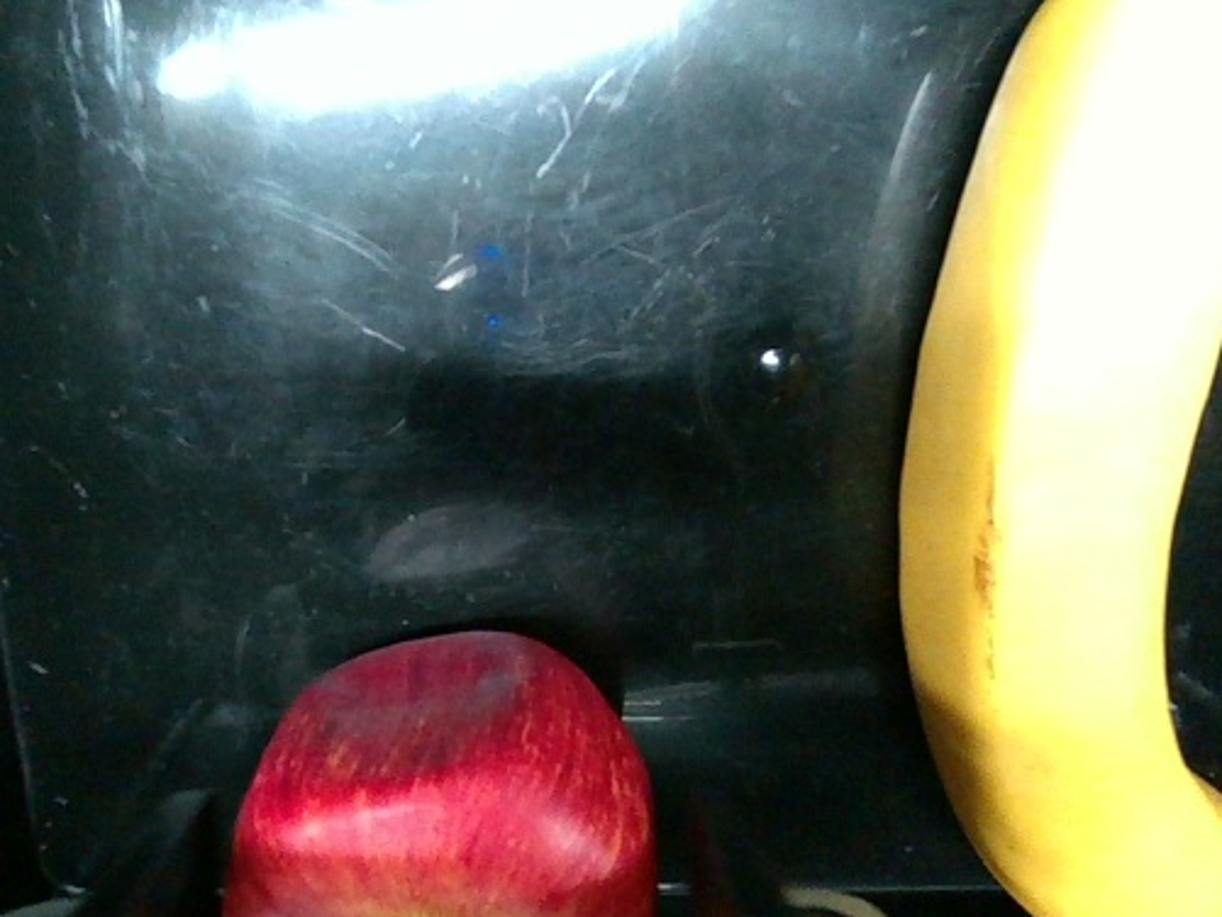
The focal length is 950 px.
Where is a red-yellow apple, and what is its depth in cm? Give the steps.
Position in the image: (440, 876)
Opposite edges: (235, 836), (652, 836)
Span in the image = 652 - 235 = 417 px
Real span ≈ 5.9 cm
Depth = focal length × real span / span in the image = 950 × 5.9 / 417 = 13.4 cm
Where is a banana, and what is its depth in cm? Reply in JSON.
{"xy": [1128, 162], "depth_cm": 13.1}
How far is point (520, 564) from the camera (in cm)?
18.0
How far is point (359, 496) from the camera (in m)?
0.18
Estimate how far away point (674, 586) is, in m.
0.18
